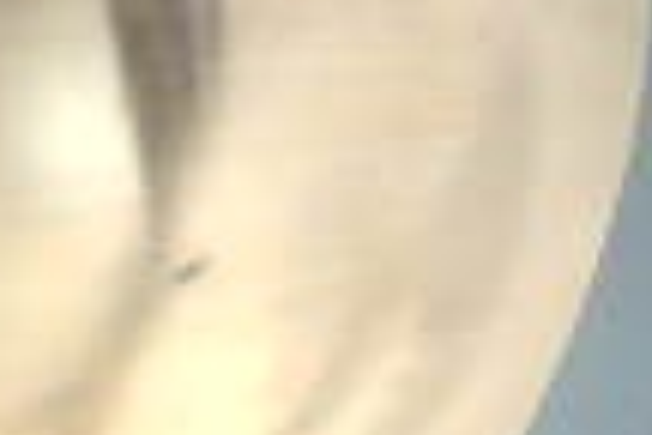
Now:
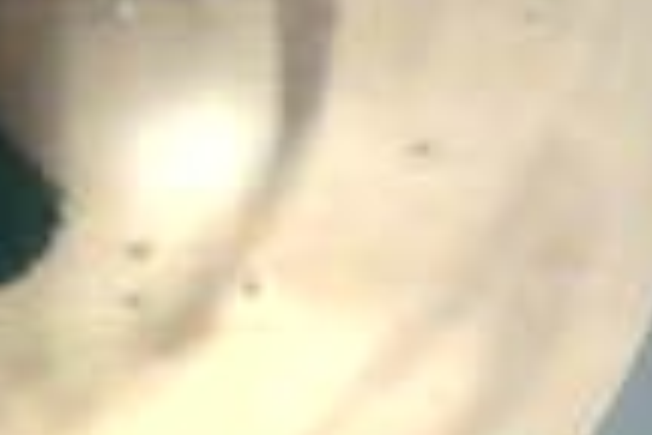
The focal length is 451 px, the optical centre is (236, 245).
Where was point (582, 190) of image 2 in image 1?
[462, 238]
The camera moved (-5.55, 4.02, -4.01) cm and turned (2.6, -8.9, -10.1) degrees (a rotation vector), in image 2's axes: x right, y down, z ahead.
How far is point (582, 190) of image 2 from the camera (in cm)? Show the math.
Same point in image 1: (462, 238)
Lens distortion: too large to triangulate
Depth ~ 15.8 cm
